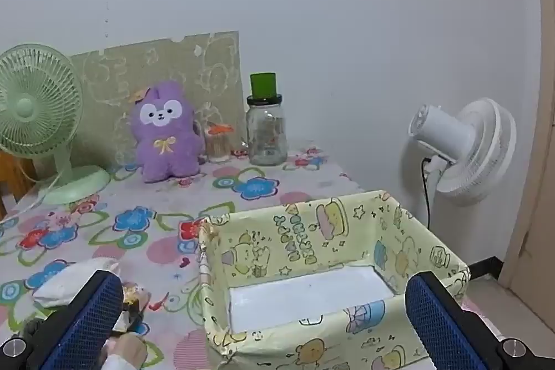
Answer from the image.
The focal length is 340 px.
Determine whether the purple plush toy is narrower than 10 inches. Answer yes or no. Yes
The green fan vs the purple plush toy, which is nearer the lens? The green fan
please estimate depth for the green patterned board at 205,63
Answer in inches. 29.8 inches
dist the purple plush toy at 168,143 to the green patterned board at 205,63? Answer in inches. 8.7 inches
